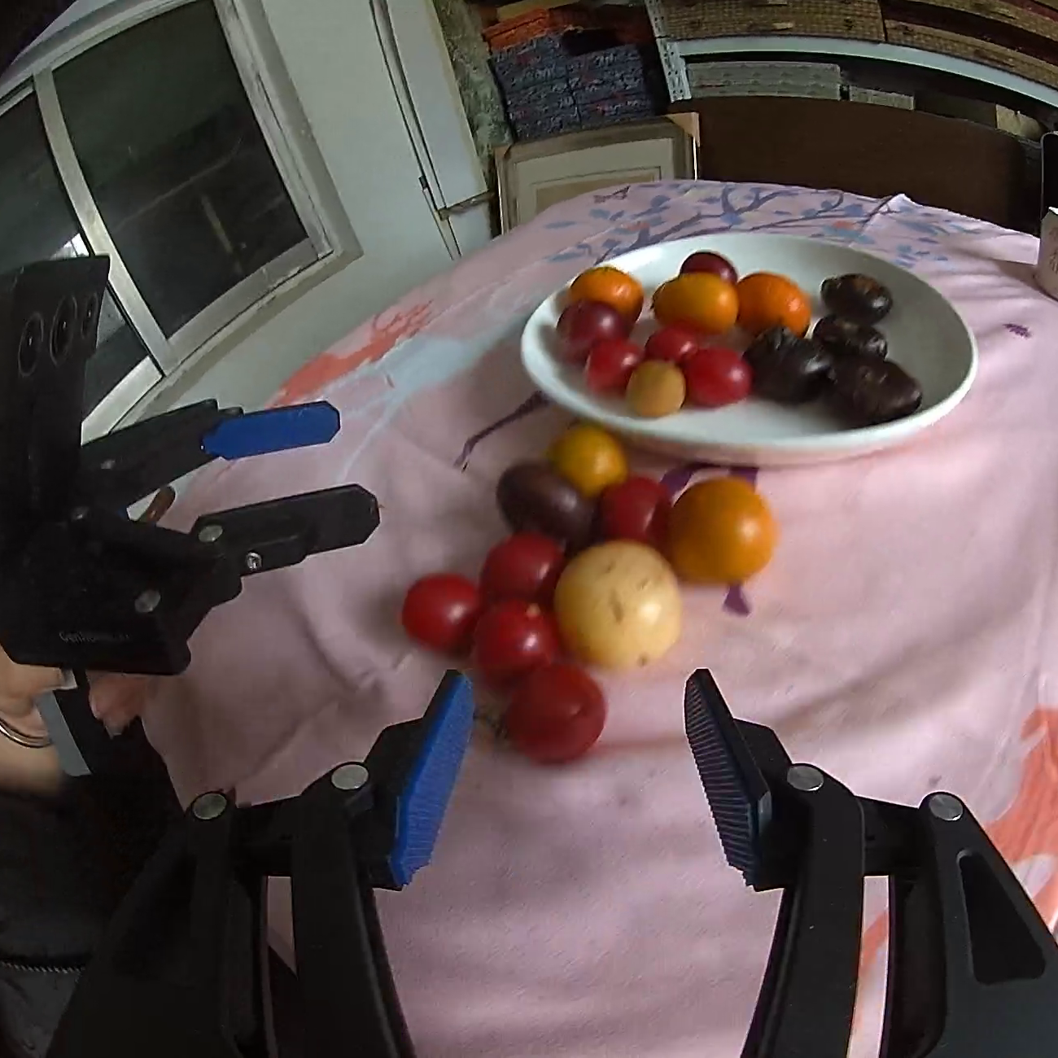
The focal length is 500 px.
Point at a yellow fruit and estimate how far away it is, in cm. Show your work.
Position in the image: (615, 596)
Edge pixels: (602, 545), (632, 666)
Size in the image = √((632 - 602)² + (666 - 545)²) = 125 px
Physical size ≈ 4.0 cm
Distance from the camera = focal length × physical size / size in the image = 500 × 4.0 / 125 = 16.0 cm
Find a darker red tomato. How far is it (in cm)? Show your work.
Position in the image: (557, 710)
Edge pixels: (519, 750), (591, 678)
Size in the image = √((591 - 519)² + (750 - 678)²) = 102 px
Physical size ≈ 3.0 cm
Distance from the camera = focal length × physical size / size in the image = 500 × 3.0 / 102 = 14.7 cm
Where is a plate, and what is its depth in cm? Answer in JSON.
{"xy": [791, 442], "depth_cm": 16.6}
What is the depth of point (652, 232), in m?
0.450
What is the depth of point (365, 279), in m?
1.151
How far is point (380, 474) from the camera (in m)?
0.271
